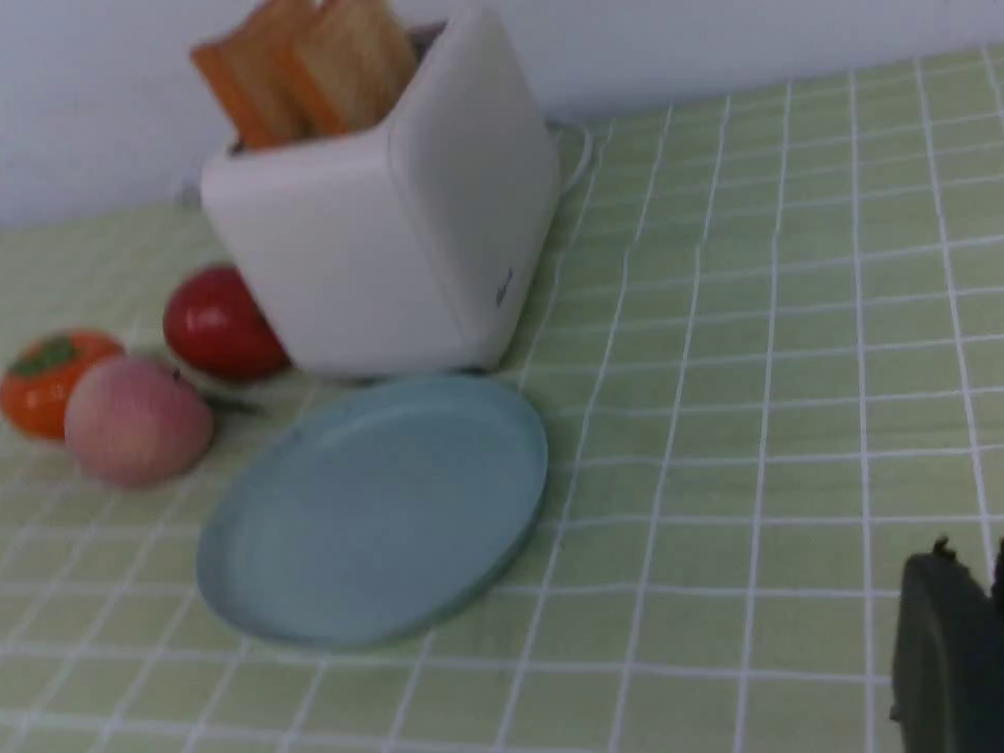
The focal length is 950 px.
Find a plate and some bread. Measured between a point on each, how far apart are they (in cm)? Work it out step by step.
Plate: at (370, 521), depth ≈ 49.7 cm
Bread: at (231, 59), depth ≈ 46.3 cm
Gap in the image plane ≈ 23.7 cm
Depth gap = 49.7 − 46.3 = 3.4 cm
Distance = √(gap in the image plane² + depth gap²) = √(23.7² + 3.4²) = 23.9 cm
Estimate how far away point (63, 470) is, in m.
0.615
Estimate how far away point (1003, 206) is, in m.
0.555
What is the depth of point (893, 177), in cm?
61.0
